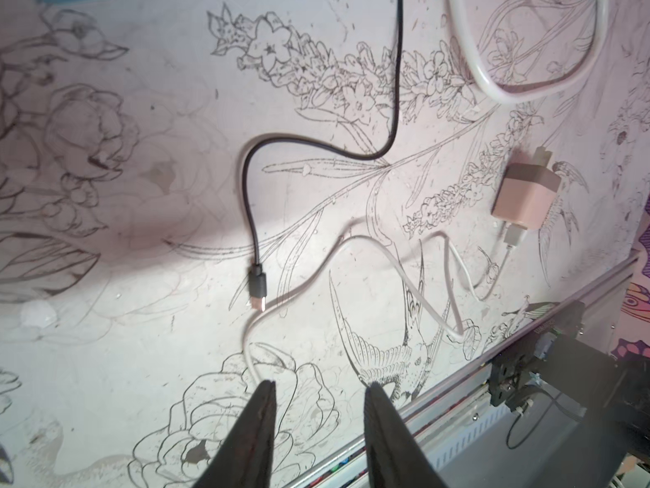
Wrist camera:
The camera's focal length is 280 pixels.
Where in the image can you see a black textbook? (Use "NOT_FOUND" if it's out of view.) NOT_FOUND
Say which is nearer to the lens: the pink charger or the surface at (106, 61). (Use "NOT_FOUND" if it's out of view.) surface at (106, 61)
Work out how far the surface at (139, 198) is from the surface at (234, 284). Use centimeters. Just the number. 5.8
